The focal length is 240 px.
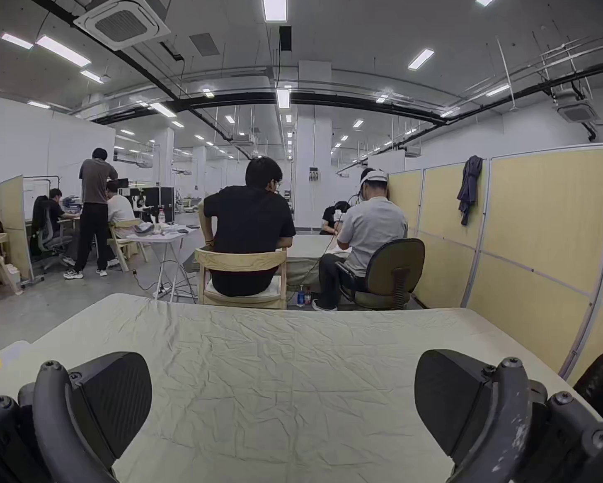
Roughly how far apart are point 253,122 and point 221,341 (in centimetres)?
790.1

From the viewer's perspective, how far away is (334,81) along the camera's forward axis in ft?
20.365

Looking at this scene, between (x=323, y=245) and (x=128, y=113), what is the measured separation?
7.208 m

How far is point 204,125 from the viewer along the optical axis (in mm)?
7149

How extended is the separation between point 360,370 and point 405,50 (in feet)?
24.106

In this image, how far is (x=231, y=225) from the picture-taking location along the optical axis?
1.246 m

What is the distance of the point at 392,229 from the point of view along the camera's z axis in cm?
150.5

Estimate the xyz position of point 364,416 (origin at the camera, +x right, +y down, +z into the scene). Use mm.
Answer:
(170, 447, 485)

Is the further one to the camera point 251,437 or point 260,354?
point 260,354

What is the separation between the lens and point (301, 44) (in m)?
4.922

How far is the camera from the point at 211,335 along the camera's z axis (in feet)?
2.662

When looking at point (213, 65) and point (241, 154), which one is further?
point (241, 154)

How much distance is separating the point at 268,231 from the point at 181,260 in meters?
1.191

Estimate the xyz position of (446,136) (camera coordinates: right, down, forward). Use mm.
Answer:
(5290, -3718, 6941)

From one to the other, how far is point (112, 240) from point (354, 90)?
23.806 ft

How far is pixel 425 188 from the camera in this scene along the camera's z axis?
7.306ft

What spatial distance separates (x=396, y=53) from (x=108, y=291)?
804.6 centimetres

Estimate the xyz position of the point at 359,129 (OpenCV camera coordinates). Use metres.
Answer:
(2.162, -4.065, 7.814)

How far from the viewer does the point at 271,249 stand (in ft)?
4.354

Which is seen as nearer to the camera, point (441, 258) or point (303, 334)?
point (303, 334)

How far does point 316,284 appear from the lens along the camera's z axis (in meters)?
2.078

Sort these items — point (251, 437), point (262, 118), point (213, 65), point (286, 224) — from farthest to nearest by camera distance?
point (262, 118), point (213, 65), point (286, 224), point (251, 437)

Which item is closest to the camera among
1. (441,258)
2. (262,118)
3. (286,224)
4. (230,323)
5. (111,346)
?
(111,346)
